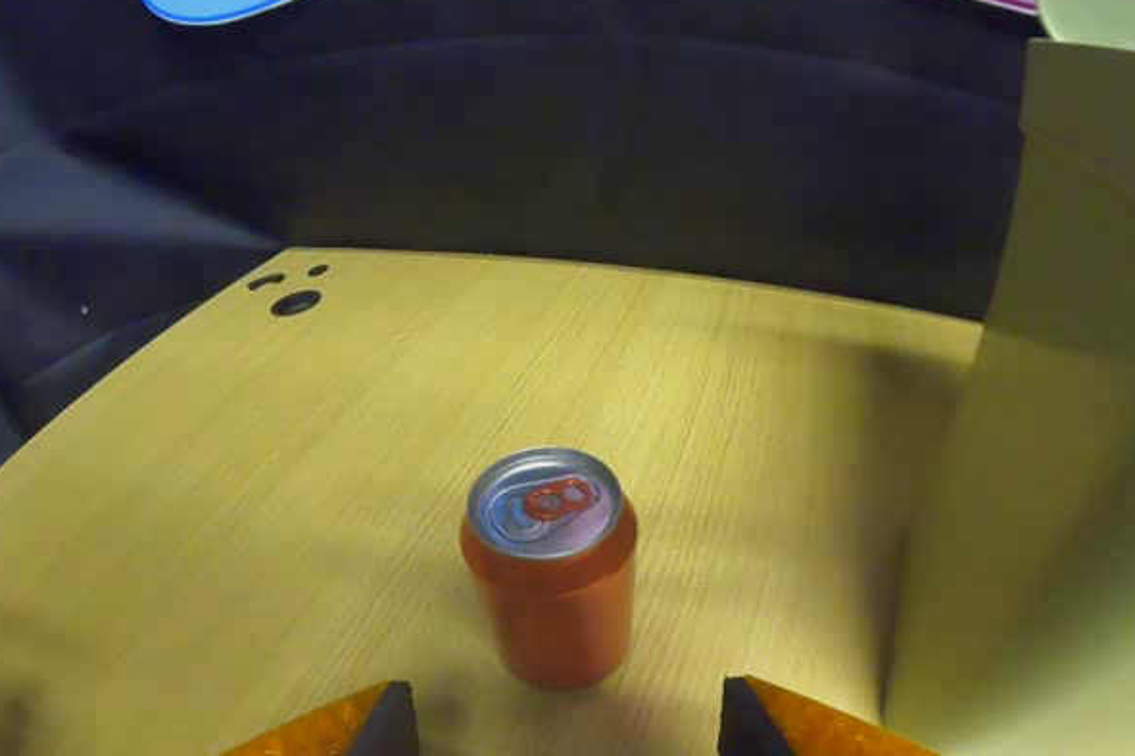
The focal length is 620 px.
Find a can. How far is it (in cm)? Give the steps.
Location: (552, 526)
Opposite edges: (471, 567), (630, 567)
Span in pixels = 630 − 471 = 159 px
Physical span ≈ 5.2 cm
Distance = focal length × physical span ÷ span in pixels = 620 × 5.2 ÷ 159 = 20.3 cm
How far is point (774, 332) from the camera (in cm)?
47.6
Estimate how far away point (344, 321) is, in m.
0.56
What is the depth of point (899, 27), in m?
0.26
